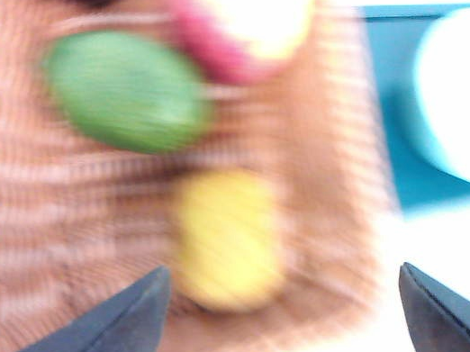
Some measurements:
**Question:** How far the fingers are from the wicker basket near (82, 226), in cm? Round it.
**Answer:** approx 15 centimeters

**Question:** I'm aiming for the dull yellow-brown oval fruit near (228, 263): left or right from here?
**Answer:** Left for the dull yellow-brown oval fruit near (228, 263).

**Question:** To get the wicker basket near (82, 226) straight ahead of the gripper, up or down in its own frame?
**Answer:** Move down.

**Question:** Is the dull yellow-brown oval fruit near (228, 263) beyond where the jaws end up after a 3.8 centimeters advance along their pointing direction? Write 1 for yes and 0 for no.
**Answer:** 1

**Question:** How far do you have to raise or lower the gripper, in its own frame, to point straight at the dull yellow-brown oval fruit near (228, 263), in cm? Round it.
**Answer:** It's 4 centimeters down in the gripper's frame.

